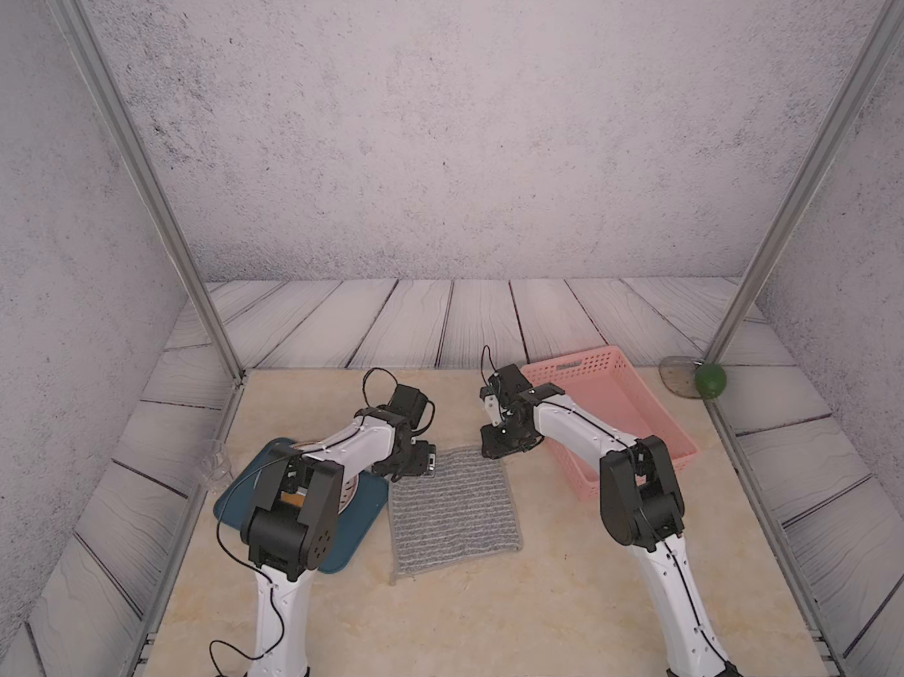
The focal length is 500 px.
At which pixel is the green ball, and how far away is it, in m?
(711, 380), 1.164 m
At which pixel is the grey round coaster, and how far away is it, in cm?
(680, 374), 122.9 cm
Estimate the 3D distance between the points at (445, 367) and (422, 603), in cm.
59.8
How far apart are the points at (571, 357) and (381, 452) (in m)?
0.62
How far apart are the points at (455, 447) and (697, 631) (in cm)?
57.6
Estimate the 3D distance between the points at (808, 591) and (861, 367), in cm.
42.3
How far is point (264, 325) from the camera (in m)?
1.17
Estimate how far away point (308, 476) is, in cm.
59.9
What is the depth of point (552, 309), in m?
1.14
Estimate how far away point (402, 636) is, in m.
0.83
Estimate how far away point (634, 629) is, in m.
0.84
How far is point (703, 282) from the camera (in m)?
1.09
